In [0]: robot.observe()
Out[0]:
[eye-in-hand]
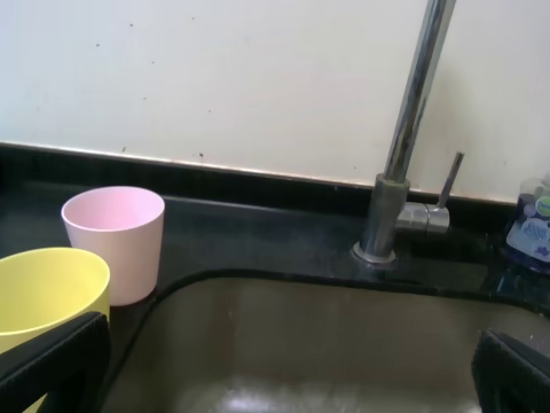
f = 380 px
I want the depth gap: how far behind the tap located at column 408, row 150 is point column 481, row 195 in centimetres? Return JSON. {"value_cm": 11.5}
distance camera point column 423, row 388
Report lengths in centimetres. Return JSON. {"value_cm": 27.1}
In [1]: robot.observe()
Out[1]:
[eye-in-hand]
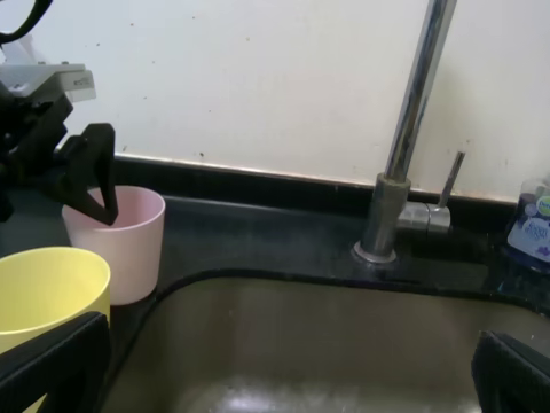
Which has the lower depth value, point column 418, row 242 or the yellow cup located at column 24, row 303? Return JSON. {"value": "yellow cup located at column 24, row 303"}
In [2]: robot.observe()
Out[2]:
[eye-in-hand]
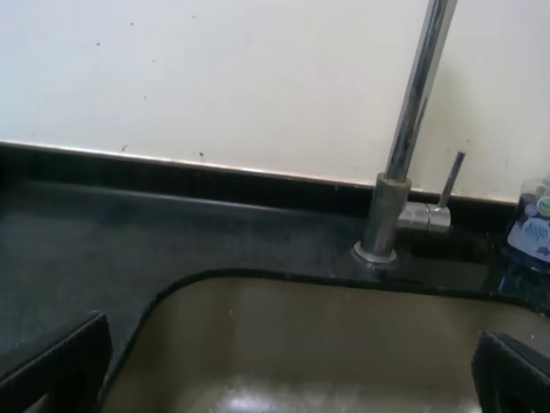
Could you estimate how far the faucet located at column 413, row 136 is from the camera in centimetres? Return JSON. {"value_cm": 39.0}
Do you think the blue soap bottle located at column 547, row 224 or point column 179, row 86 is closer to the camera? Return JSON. {"value": "blue soap bottle located at column 547, row 224"}
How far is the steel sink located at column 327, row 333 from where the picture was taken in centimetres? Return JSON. {"value_cm": 30.5}
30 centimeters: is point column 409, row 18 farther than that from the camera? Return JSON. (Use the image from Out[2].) {"value": true}
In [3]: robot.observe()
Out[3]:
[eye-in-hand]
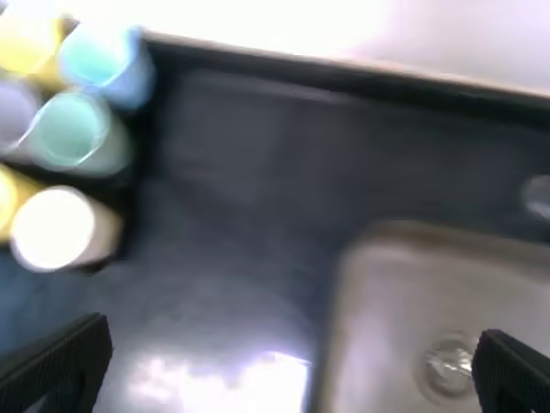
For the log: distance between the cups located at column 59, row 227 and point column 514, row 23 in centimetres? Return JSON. {"value_cm": 47.0}
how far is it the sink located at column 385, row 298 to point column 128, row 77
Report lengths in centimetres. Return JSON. {"value_cm": 35.5}
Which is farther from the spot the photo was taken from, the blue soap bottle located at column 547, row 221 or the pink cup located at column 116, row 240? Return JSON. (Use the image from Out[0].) {"value": "blue soap bottle"}
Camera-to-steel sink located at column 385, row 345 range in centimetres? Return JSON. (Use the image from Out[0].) {"value_cm": 30.1}
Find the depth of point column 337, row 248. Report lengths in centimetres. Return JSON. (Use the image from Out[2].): {"value_cm": 41.0}
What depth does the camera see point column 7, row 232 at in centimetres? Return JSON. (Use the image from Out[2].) {"value_cm": 39.1}
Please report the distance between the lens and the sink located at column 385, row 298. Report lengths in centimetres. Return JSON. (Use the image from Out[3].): {"value_cm": 39.9}
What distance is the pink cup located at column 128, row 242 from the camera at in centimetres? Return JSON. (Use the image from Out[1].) {"value_cm": 29.2}
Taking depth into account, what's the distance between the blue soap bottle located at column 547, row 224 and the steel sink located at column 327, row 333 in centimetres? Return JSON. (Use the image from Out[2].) {"value_cm": 31.0}
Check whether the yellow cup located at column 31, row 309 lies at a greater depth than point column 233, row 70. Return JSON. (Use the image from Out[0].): {"value": false}
